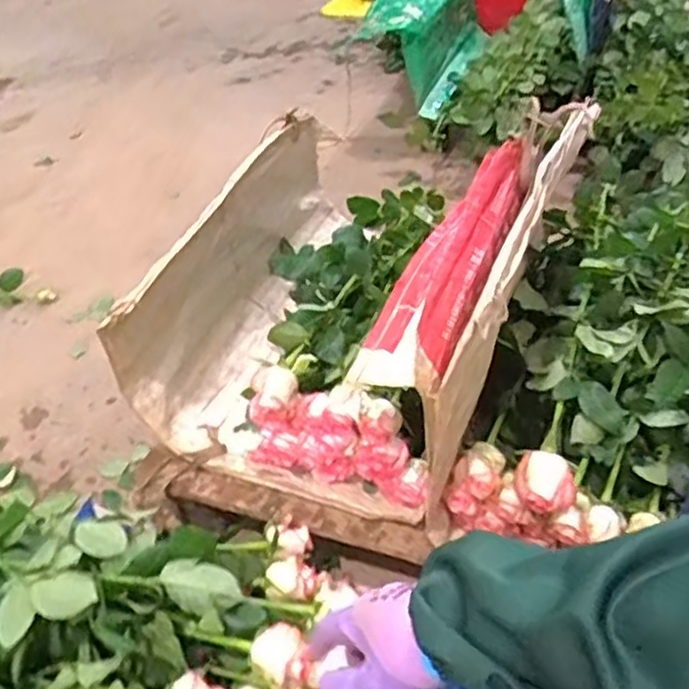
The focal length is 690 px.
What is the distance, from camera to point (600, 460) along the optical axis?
2.378 ft

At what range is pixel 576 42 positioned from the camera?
1501 millimetres

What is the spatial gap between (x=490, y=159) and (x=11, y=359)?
915mm

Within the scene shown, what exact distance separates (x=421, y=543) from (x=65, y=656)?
1.244ft

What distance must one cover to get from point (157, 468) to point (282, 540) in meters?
0.204

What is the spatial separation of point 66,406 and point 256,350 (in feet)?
1.152

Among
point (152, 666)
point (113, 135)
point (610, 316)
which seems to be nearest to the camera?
point (152, 666)

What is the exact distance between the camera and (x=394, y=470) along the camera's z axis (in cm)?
75.7

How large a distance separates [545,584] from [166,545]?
1.531 ft

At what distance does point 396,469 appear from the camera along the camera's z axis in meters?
0.756

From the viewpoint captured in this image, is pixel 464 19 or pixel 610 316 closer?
pixel 610 316

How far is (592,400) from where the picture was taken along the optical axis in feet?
2.460

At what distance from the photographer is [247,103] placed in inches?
84.38

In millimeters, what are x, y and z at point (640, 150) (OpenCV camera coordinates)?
(587, -385, 1366)

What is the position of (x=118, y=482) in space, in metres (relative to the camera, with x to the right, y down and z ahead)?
(-0.328, 0.200, 1.000)

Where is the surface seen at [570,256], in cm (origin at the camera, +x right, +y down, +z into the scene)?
(33.2, -12.9, 101.2)

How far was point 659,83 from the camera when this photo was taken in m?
1.385

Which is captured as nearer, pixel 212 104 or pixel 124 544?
pixel 124 544

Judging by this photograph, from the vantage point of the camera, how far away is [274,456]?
863mm

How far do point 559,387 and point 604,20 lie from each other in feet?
3.730

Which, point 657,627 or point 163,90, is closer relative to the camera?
point 657,627

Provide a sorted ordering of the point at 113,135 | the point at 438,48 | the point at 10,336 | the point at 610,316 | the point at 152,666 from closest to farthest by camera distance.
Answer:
the point at 152,666 < the point at 610,316 < the point at 10,336 < the point at 438,48 < the point at 113,135

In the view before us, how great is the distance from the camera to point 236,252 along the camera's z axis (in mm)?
1017
